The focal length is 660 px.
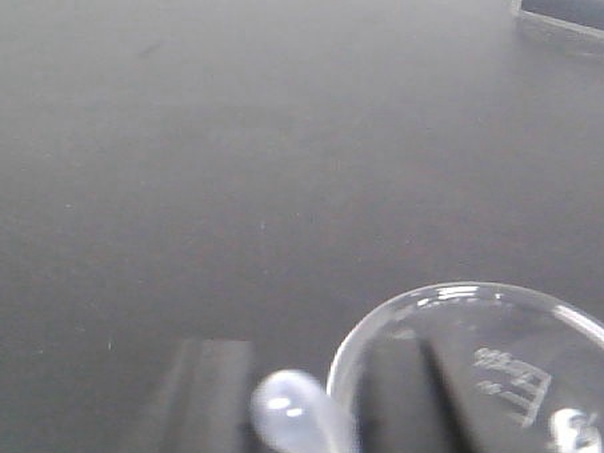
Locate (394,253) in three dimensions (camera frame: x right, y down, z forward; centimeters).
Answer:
(4.2, 1.2, 29.8)

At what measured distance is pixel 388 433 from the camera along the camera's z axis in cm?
8.5

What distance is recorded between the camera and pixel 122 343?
257mm

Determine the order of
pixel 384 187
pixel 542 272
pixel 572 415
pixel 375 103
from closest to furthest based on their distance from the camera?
pixel 572 415, pixel 542 272, pixel 384 187, pixel 375 103

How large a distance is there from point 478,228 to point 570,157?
8.8 centimetres

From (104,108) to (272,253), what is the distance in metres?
0.16

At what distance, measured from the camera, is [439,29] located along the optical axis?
48.3 centimetres

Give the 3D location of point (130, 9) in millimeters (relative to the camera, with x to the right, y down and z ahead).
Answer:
(-131, -165, 500)

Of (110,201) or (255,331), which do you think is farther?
(110,201)

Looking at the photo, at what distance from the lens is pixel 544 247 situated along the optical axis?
30.3 centimetres

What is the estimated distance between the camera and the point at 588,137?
1.235 ft

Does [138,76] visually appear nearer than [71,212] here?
No

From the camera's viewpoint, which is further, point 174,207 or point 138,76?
point 138,76

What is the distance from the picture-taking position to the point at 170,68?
1.407ft

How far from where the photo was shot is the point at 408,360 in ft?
0.32

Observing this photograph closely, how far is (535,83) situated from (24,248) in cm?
31.9

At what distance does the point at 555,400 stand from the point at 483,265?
129mm

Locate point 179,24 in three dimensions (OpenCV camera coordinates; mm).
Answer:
(-90, -148, 481)

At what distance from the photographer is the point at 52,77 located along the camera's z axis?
0.42 m

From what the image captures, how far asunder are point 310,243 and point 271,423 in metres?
0.20

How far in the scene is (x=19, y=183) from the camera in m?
0.33

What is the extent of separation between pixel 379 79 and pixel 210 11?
158mm

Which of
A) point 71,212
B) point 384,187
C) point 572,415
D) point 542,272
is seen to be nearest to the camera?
point 572,415
